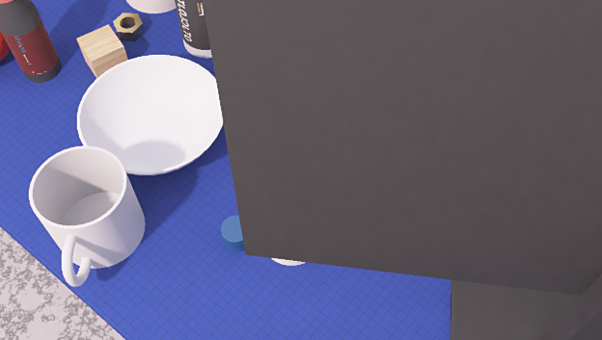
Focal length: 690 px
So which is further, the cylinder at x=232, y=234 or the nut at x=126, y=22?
The nut
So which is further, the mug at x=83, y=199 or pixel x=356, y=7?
The mug at x=83, y=199
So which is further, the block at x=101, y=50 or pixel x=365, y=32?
The block at x=101, y=50
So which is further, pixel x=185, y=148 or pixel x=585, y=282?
Pixel x=185, y=148
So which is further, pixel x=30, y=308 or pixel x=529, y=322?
Pixel x=30, y=308
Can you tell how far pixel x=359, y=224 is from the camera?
19.9 inches
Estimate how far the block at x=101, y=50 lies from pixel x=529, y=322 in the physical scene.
21.9 inches
